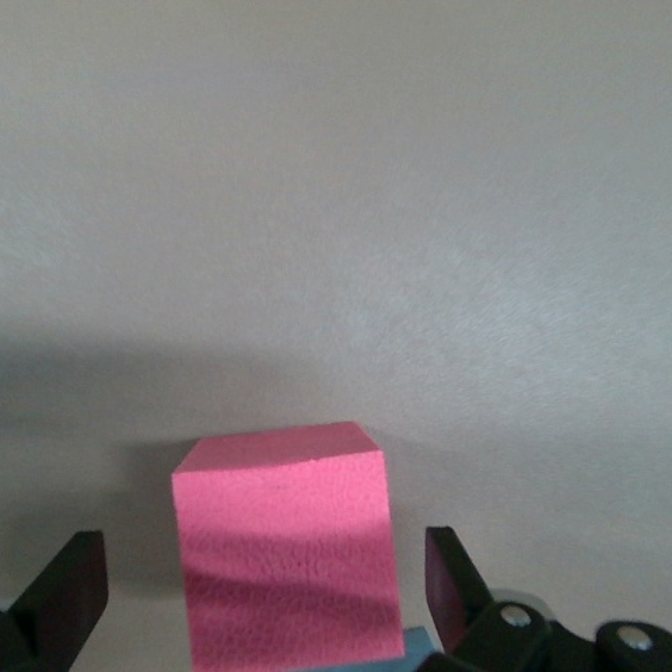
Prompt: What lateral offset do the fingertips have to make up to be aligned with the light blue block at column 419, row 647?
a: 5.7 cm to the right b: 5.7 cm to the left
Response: a

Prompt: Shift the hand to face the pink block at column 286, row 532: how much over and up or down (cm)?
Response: 0.6 cm to the right, 0.7 cm up

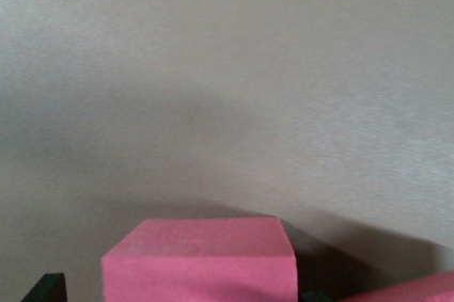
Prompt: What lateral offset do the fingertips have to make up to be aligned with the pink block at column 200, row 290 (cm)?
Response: 0.6 cm to the right

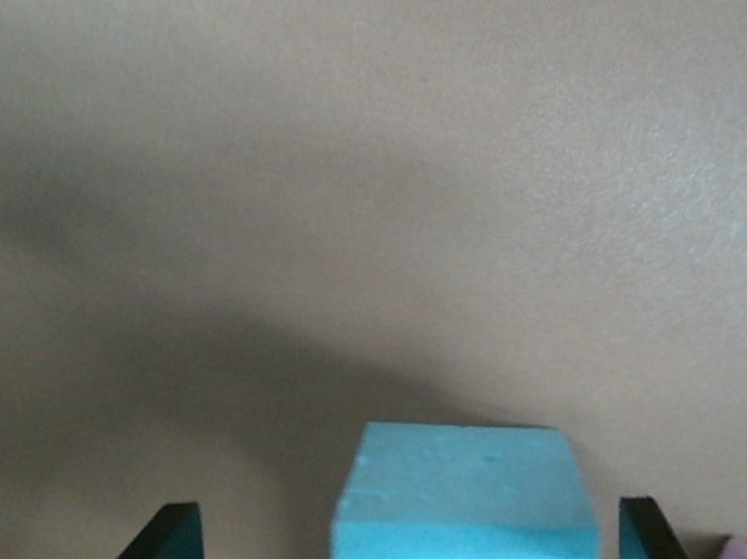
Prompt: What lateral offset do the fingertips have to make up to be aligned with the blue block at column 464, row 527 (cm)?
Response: 1.2 cm to the right

